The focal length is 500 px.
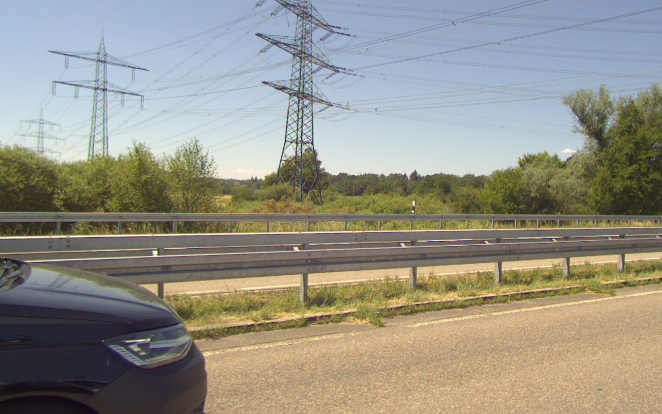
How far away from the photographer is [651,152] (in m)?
52.9

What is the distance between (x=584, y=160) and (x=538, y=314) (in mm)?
56664

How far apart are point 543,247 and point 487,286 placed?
2.12 m

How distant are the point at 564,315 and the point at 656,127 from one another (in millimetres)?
55754

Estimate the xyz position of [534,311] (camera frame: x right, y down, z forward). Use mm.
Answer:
(2799, 1364, 6790)

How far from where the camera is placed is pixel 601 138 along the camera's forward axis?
57841 millimetres

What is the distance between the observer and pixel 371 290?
765 centimetres

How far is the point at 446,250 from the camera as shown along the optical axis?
8236 millimetres

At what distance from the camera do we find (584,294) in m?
8.11

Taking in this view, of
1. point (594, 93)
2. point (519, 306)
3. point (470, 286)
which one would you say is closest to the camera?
point (519, 306)

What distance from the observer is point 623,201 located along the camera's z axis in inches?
2037

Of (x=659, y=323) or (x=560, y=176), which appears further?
(x=560, y=176)

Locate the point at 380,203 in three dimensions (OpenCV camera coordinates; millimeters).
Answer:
(5219, -367, 48901)

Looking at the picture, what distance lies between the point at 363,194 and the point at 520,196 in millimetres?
17153

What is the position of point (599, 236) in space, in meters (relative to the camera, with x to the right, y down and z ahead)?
(6.17, 0.65, 11.35)

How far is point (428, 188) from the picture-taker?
64.2 meters

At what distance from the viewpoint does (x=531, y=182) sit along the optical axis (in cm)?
5448

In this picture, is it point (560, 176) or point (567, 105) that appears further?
point (567, 105)

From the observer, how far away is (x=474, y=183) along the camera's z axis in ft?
200

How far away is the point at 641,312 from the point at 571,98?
58.5 metres

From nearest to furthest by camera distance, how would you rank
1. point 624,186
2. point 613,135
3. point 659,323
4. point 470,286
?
point 659,323, point 470,286, point 624,186, point 613,135

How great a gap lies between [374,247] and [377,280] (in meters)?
1.47

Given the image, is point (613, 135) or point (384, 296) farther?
point (613, 135)
